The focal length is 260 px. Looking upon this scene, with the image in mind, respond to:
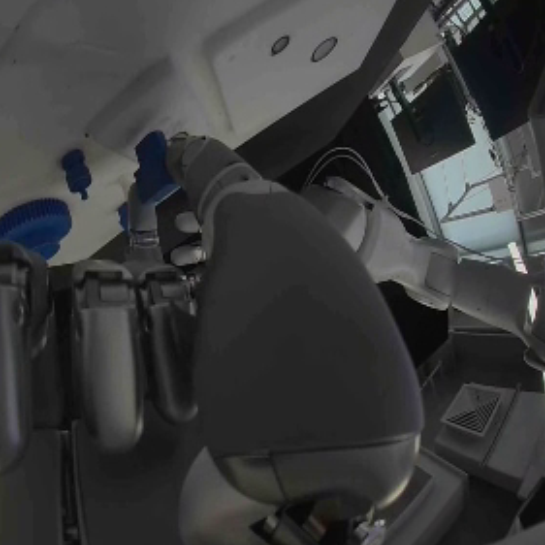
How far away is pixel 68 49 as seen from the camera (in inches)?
2.17

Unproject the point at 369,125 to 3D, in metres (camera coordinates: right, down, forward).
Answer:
(0.562, -0.622, 1.318)

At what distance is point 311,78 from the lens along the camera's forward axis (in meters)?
0.20

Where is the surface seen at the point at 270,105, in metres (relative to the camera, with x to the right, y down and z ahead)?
(0.003, -0.112, 0.203)

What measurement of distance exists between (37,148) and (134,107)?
51mm

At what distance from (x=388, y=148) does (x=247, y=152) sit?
132.7cm

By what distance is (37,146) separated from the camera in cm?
7.9

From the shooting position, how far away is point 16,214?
0.10 m

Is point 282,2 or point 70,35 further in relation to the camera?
point 282,2

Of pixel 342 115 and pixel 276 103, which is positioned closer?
pixel 276 103

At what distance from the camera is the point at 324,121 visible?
0.40m

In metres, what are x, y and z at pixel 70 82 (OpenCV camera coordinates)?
(-0.075, -0.058, 0.067)

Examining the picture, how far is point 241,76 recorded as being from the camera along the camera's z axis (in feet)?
0.44

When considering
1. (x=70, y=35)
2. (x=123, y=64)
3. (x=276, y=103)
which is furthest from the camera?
(x=276, y=103)

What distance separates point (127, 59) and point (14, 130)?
55 millimetres

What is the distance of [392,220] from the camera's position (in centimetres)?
42.4

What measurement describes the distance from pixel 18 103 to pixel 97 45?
1.42 inches

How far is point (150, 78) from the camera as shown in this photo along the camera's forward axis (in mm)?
94

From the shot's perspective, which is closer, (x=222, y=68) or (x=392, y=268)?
(x=222, y=68)

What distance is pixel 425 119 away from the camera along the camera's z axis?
51.97 inches

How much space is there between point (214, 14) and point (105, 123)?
0.07m

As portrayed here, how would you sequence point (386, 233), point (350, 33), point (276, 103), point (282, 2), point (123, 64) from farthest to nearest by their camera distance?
point (386, 233), point (276, 103), point (350, 33), point (282, 2), point (123, 64)

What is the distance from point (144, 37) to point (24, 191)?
3.84 inches
